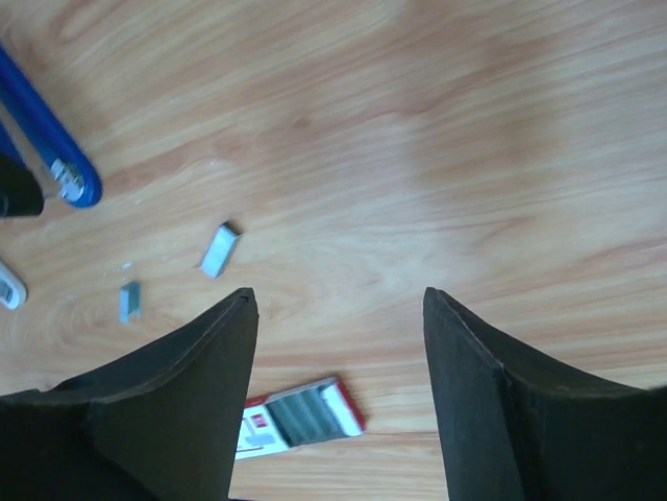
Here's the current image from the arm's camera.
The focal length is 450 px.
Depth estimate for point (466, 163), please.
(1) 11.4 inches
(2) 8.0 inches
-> (2)
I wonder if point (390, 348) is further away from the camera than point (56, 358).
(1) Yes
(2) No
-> (2)
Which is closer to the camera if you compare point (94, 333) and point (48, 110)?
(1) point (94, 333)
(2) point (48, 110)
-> (2)
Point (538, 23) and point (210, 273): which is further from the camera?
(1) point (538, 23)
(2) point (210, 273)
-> (2)
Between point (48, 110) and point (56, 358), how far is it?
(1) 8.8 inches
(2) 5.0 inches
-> (1)
